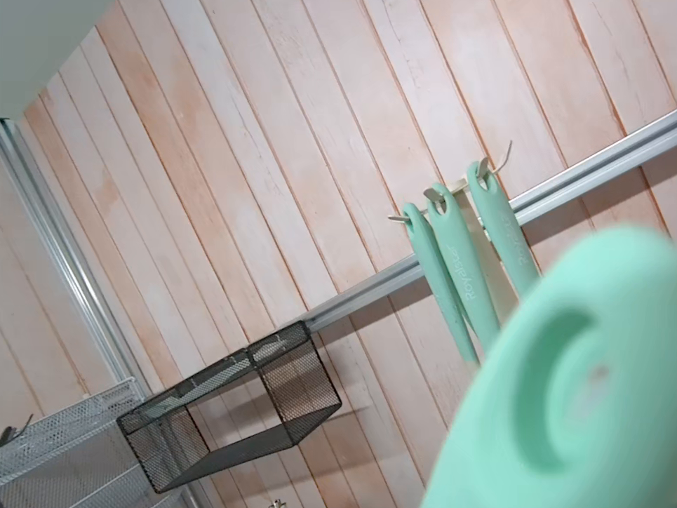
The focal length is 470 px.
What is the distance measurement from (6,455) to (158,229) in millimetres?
378

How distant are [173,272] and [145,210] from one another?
0.365 feet

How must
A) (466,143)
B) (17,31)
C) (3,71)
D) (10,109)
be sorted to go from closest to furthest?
(466,143) < (17,31) < (3,71) < (10,109)

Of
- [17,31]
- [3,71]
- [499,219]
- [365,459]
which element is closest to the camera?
[499,219]

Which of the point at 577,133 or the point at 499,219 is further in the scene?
the point at 577,133

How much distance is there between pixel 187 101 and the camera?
0.81 metres

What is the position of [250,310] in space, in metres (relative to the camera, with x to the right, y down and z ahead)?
(-0.138, 0.090, 0.809)

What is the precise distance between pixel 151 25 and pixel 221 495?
78.5cm

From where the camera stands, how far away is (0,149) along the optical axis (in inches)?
40.56

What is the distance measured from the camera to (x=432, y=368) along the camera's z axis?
645 mm

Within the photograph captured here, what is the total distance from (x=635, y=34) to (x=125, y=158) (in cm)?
80.9

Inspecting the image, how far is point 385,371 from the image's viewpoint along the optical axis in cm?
69.2

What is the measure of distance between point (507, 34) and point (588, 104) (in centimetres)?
11.7

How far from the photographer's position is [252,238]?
78.1 centimetres

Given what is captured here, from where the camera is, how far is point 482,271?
292 mm

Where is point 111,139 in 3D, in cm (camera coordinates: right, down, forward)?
(-38.1, -17.9, 92.6)

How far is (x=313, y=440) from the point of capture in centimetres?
80.0

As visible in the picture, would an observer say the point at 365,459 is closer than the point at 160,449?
Yes

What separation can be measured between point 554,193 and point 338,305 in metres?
0.33

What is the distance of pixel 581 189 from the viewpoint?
1.489 ft

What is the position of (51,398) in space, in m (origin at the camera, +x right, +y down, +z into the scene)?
(-0.482, 0.238, 0.900)

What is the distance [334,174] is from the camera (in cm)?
68.0

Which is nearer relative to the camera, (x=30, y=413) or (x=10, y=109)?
(x=30, y=413)
